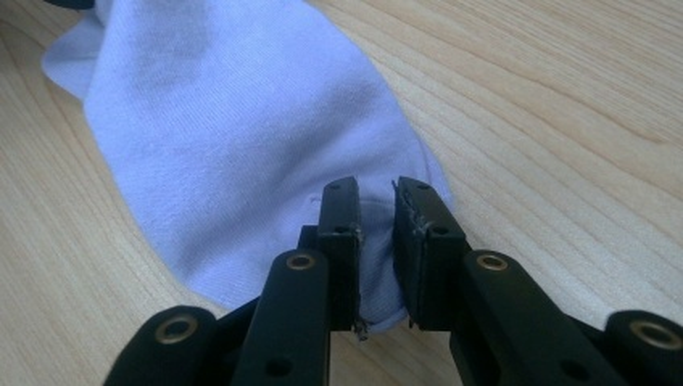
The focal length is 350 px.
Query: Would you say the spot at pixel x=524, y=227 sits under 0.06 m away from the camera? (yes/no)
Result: no
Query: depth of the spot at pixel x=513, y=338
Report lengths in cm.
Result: It's 5.1 cm away.
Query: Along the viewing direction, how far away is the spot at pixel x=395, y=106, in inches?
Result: About 4.6 in from the camera.
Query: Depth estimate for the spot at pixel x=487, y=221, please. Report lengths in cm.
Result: 11.3 cm from the camera.
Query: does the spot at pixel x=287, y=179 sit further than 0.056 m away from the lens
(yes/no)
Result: yes
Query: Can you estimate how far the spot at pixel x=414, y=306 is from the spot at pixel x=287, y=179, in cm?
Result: About 5.1 cm, straight-line.
